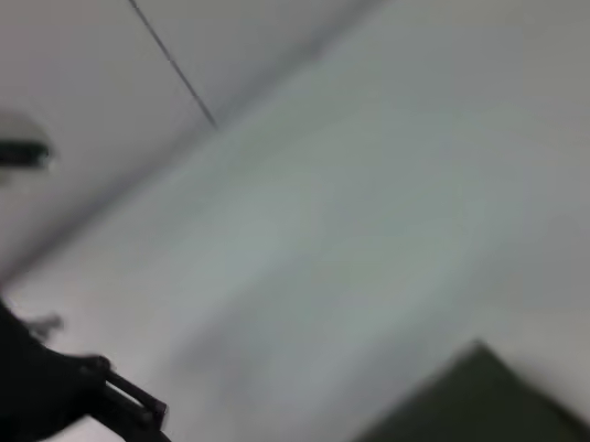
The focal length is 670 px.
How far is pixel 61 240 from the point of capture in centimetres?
82.7

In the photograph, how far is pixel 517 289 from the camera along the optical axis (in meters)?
0.46

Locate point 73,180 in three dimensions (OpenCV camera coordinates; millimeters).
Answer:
(-265, -49, 815)

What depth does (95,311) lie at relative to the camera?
70.2 centimetres

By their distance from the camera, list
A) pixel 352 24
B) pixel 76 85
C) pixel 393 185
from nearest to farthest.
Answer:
1. pixel 393 185
2. pixel 76 85
3. pixel 352 24

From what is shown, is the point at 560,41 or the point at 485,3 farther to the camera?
the point at 485,3

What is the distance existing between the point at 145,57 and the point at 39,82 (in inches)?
4.82

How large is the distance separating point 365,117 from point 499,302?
35.4 cm

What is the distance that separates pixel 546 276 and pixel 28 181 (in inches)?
23.17

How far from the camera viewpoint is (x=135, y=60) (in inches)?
31.61

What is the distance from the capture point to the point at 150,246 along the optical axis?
0.76 metres

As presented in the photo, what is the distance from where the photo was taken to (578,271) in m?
0.44

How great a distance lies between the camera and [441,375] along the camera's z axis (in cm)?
42.9

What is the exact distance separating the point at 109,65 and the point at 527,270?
0.55m

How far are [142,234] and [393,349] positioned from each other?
41.2 cm

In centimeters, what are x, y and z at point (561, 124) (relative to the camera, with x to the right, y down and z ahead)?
(23.2, -8.4, 57.6)

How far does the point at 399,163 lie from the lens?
64.9cm

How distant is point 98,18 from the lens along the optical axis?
0.77 metres

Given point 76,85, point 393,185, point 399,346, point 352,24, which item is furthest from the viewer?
point 352,24

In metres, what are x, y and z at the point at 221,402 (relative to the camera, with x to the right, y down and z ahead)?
(-0.056, 0.137, 0.508)

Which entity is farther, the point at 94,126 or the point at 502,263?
the point at 94,126

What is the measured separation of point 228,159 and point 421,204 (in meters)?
0.33
